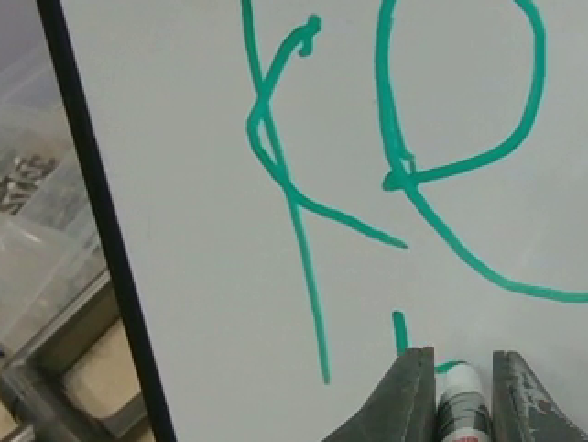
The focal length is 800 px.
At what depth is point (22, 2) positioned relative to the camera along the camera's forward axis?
655 mm

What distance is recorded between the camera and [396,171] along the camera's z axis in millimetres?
165

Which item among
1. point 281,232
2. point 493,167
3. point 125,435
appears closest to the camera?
point 493,167

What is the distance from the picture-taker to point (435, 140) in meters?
0.16

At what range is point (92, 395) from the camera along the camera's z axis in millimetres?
435

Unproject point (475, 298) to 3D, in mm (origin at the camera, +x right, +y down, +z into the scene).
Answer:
(38, 16, 165)

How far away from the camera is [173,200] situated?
0.610 ft

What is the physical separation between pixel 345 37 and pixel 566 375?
0.08 metres

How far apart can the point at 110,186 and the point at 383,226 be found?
2.48 inches

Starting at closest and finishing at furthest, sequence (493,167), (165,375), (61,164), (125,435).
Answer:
(493,167) < (165,375) < (125,435) < (61,164)

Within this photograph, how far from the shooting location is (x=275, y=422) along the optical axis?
0.628 ft

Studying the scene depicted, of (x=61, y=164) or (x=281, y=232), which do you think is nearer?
(x=281, y=232)

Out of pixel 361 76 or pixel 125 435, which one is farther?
pixel 125 435

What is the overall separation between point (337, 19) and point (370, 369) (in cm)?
7.6

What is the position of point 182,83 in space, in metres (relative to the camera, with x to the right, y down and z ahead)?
(-0.022, -0.029, 0.178)

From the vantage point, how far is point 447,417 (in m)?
0.12

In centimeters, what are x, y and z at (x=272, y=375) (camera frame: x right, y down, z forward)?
(-0.4, 3.5, 18.8)

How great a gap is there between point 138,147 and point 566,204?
0.308ft

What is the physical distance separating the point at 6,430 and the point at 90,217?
0.12 metres

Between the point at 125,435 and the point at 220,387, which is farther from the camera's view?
the point at 125,435

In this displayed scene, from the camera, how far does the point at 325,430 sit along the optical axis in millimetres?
188

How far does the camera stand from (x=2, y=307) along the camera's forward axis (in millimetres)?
461
